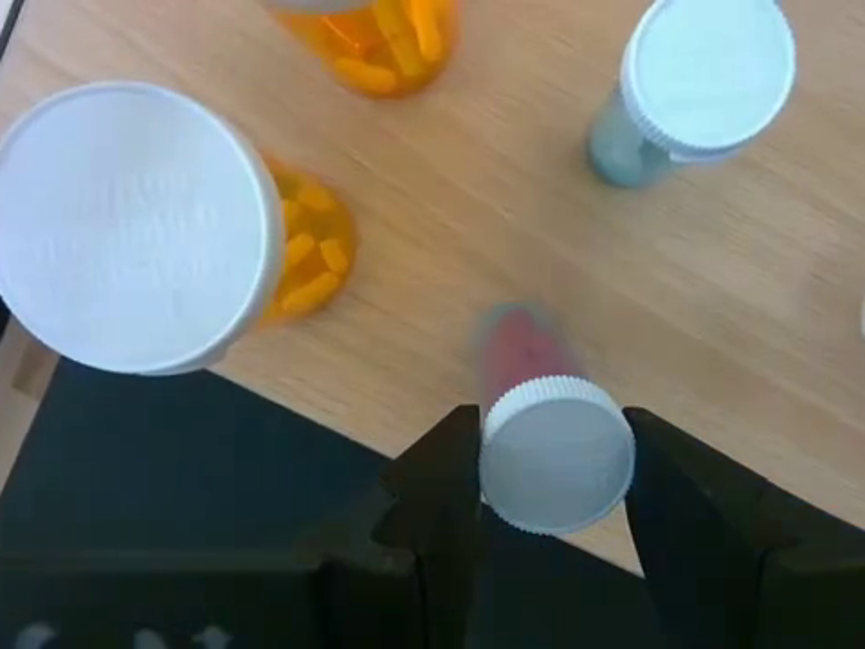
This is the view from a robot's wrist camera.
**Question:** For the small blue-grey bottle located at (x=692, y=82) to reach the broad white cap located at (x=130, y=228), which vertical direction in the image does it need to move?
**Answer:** down

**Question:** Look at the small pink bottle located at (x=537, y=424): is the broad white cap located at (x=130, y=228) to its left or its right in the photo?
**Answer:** left

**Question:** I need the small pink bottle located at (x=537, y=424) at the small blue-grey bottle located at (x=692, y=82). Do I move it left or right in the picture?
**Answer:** right

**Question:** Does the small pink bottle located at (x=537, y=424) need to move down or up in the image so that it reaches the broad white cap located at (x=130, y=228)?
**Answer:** up

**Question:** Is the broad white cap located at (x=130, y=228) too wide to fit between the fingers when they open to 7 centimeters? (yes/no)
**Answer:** no

